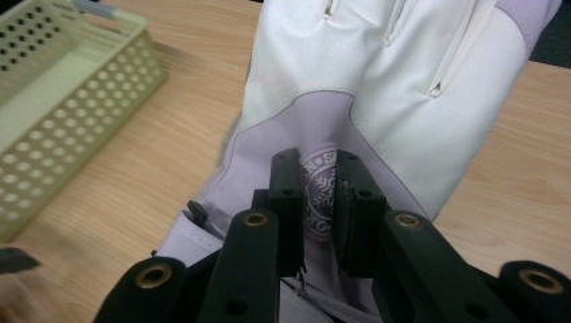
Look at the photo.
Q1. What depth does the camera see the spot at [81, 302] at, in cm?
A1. ~26.7 cm

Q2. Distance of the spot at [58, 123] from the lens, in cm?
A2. ~29.8 cm

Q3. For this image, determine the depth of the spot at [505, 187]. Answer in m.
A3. ~0.284 m

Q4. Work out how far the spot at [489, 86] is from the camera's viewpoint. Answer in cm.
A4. ~11.2 cm

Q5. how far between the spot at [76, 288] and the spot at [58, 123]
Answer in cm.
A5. ~16.5 cm

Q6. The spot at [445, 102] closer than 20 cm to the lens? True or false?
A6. true

